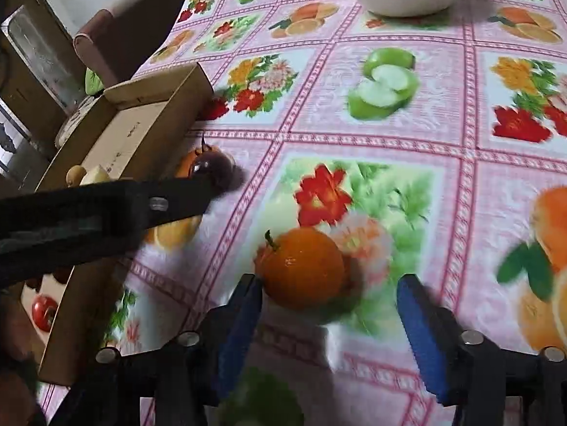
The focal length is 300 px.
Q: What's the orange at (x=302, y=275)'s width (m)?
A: 0.035
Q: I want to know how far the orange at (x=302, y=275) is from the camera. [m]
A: 0.115
